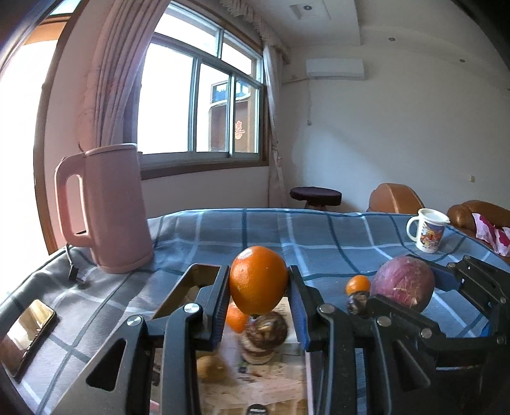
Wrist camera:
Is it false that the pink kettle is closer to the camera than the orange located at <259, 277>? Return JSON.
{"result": "yes"}
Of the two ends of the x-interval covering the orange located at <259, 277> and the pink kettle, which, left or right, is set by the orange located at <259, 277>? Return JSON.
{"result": "right"}
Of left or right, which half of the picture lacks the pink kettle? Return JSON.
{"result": "right"}
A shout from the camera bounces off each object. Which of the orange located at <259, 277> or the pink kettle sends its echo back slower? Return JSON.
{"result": "the pink kettle"}
